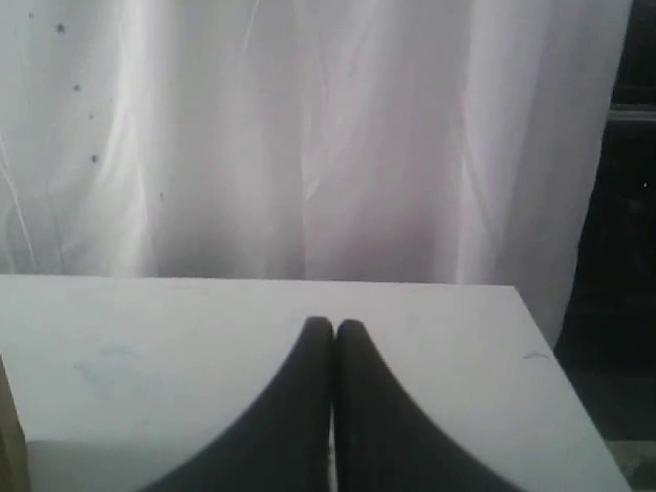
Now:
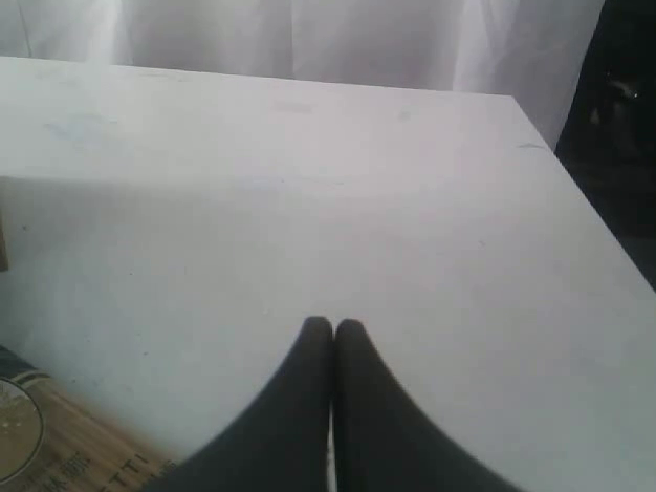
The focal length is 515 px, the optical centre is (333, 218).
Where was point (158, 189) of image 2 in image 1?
[181, 438]
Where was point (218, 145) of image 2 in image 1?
[237, 371]
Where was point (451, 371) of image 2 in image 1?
out of view
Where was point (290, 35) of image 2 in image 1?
[302, 233]
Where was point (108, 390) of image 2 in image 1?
out of view
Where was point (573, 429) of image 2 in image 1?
out of view
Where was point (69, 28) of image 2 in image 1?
[100, 237]
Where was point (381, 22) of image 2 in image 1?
[385, 219]
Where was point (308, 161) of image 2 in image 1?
hidden
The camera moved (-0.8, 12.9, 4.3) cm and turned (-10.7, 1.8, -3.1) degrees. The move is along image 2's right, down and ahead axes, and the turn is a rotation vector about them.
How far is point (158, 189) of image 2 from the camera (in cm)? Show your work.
Same point in image 1: (181, 438)
Lens distortion: small
With the camera's turn undone = (181, 438) rotated by (10.7, -1.8, 3.1) degrees = (164, 325)
Parallax in y = 325 - 189 = 136 px
Pixels from centre = 325 - 218 = 107 px
Depth = (focal length * move down - pixels from centre * move ahead) / parallax = (515 * 12.9 - 107 * 4.3) / 136 = (6643.5 - 460.1) / 136 = 6183.4 / 136 = 45.5 cm
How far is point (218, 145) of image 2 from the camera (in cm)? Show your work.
Same point in image 1: (237, 371)
Lens distortion: small
With the camera's turn undone = (237, 371) rotated by (10.7, -1.8, 3.1) degrees = (218, 266)
Parallax in y = 266 - 145 = 121 px
Pixels from centre = 266 - 218 = 48 px
Depth = (focal length * move down - pixels from centre * move ahead) / parallax = (515 * 12.9 - 48 * 4.3) / 121 = (6643.5 - 206.4) / 121 = 6437.1 / 121 = 53.2 cm
